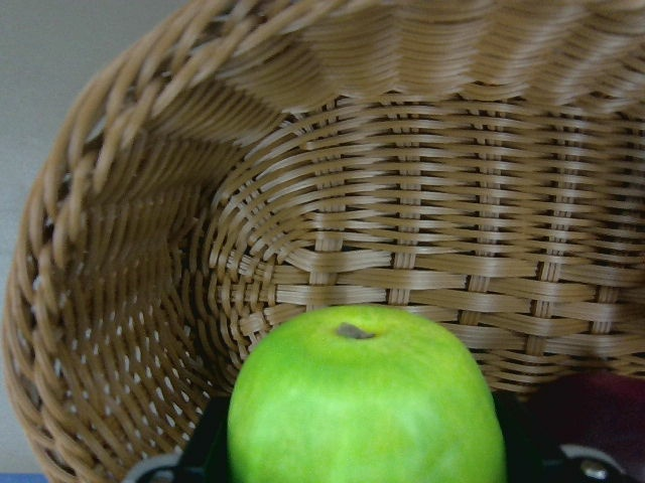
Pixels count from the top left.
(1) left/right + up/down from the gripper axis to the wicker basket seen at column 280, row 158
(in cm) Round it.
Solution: Left by 3 cm, up by 9 cm.
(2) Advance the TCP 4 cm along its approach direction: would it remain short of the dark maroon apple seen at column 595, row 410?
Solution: No.
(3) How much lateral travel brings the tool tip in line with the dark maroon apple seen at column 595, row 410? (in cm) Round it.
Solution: Right by 9 cm.
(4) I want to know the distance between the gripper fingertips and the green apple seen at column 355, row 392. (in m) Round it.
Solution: About 0.04 m.
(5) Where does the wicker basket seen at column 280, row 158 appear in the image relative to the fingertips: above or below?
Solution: Above.
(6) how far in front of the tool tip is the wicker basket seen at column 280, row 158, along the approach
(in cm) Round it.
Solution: About 3 cm.
